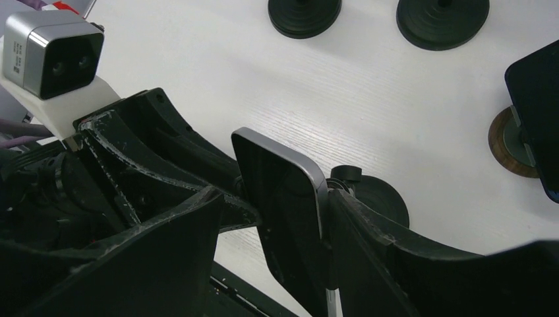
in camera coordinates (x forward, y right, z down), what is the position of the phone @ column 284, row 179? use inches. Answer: [5.7, 0.1, 0.5]
